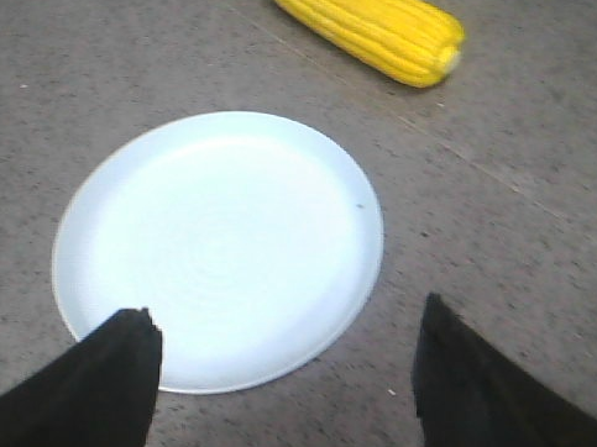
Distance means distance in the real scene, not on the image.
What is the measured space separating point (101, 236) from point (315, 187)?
0.427 feet

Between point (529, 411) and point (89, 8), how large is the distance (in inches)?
19.05

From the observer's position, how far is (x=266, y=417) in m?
0.304

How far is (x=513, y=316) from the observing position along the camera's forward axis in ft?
1.076

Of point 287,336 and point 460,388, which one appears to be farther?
point 287,336

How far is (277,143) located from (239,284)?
0.098 m

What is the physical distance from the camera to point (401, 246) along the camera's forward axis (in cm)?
35.3

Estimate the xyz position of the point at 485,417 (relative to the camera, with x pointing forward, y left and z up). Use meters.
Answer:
(0.091, -0.027, -0.029)

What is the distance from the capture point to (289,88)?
42.5 cm

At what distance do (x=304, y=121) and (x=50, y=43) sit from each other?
210 mm

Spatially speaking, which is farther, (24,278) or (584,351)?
(24,278)

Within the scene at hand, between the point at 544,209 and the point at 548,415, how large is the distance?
30.6 cm

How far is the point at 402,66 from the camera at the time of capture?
15.60 inches

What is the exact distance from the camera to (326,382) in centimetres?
31.3

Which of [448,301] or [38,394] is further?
[448,301]

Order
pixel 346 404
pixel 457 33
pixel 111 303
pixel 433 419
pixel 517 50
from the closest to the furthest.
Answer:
pixel 433 419
pixel 346 404
pixel 111 303
pixel 457 33
pixel 517 50

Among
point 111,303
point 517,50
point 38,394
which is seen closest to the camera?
point 38,394

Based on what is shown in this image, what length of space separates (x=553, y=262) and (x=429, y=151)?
0.331 feet

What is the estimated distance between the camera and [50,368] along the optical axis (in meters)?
0.089

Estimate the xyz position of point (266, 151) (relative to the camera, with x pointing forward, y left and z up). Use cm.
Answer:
(38.4, 2.0, 4.6)

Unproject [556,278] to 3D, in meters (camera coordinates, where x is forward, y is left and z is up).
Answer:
(0.339, -0.142, -0.030)

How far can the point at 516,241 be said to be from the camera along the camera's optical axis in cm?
35.2

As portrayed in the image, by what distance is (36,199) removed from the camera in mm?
380
